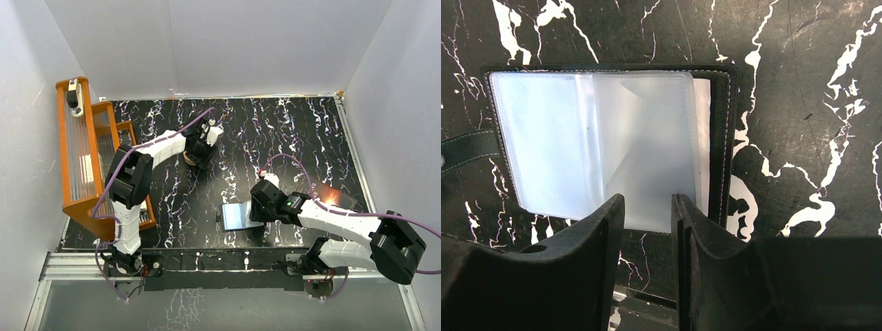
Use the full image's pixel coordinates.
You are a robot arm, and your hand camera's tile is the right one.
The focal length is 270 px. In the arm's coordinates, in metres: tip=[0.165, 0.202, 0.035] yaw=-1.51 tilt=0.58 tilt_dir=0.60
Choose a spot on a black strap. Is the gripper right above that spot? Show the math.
Black strap: at (468, 147)
Going straight down, the gripper lands at: (654, 188)
Error right in the image ≈ -0.128 m
Error up in the image ≈ 0.014 m
Image right, in the arm's axes = (cos(yaw), sin(yaw)) = (cos(-1.51), sin(-1.51)) = (0.061, -0.998)
Image up, in the arm's axes = (-sin(yaw), cos(yaw)) = (0.998, 0.061)
Move = error right × image right + error up × image up = -0.128 × (0.061, -0.998) + 0.014 × (0.998, 0.061) = (0.006, 0.129) m
Target = tip + move = (0.165, 0.202) + (0.006, 0.129) = (0.171, 0.331) m
Distance to move = √(0.006² + 0.129²) = 0.129 m
Lined up (within 0.02 m)? 0.129 ≥ 0.02, so no
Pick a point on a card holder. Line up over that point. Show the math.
Card holder: at (606, 144)
Going straight down, the gripper lands at: (654, 188)
Error right in the image ≈ -0.029 m
Error up in the image ≈ 0.025 m
Image right, in the arm's axes = (cos(yaw), sin(yaw)) = (cos(-1.51), sin(-1.51)) = (0.061, -0.998)
Image up, in the arm's axes = (-sin(yaw), cos(yaw)) = (0.998, 0.061)
Move = error right × image right + error up × image up = -0.029 × (0.061, -0.998) + 0.025 × (0.998, 0.061) = (0.023, 0.030) m
Target = tip + move = (0.165, 0.202) + (0.023, 0.030) = (0.188, 0.232) m
Distance to move = √(0.023² + 0.030²) = 0.038 m
Lined up before the move (within 0.02 m)? 0.038 ≥ 0.02, so no
